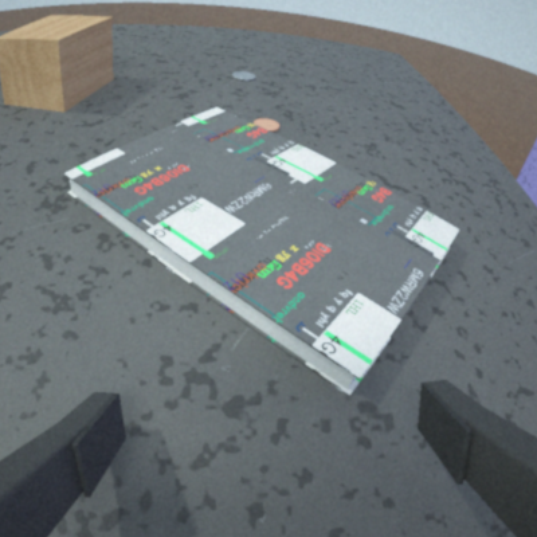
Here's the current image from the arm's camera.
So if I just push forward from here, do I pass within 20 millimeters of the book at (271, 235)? no
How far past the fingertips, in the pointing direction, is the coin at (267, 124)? It's 18.2 centimeters.
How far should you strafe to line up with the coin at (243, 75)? That's 2.0 centimeters to the left.
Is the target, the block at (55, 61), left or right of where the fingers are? Easy: left.
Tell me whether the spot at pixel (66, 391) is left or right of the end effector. Easy: left.
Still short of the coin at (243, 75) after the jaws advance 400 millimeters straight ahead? no
